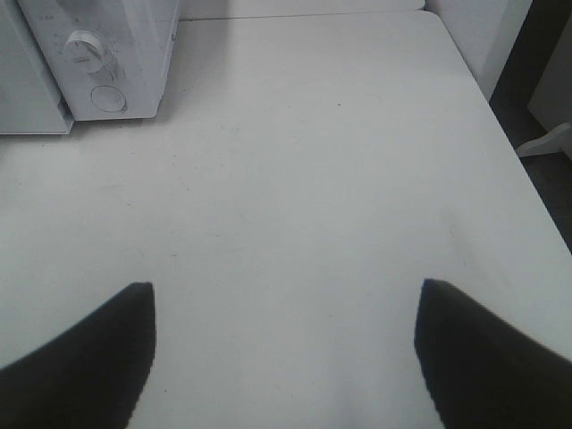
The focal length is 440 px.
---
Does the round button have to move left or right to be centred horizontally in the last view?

right

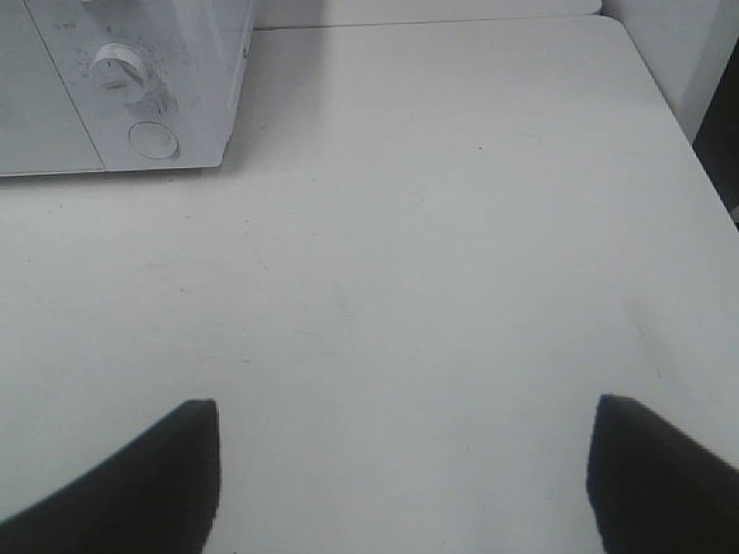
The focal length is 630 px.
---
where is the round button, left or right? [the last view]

left

